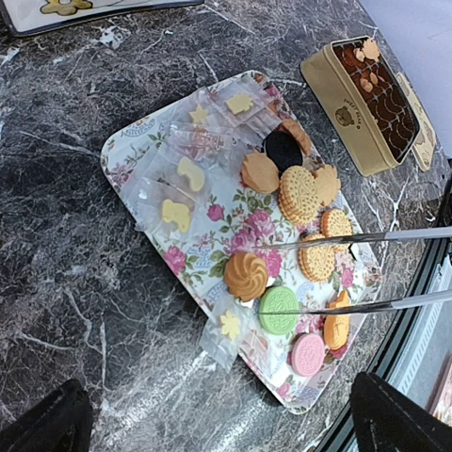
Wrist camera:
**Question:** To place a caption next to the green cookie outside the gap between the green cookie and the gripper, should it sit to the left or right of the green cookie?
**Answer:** right

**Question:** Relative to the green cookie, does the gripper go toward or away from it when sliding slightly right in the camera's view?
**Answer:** toward

